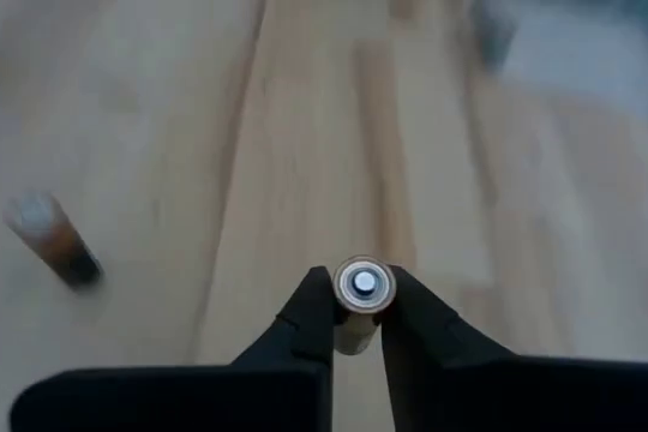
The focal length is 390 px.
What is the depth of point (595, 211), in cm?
22.8
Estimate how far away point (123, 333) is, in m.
0.14
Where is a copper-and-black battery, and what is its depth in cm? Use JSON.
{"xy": [36, 217], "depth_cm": 11.1}
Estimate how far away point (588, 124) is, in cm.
27.2
